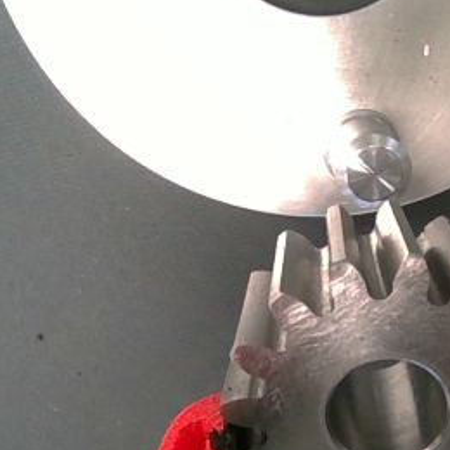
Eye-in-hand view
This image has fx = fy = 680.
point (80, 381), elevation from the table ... 0.0 centimeters
